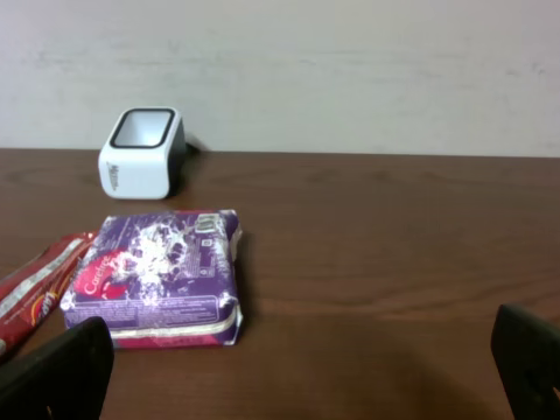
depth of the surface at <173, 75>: 56cm
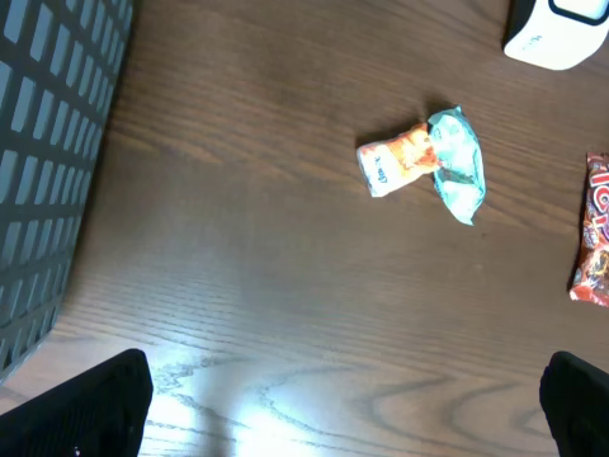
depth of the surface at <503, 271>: 45cm
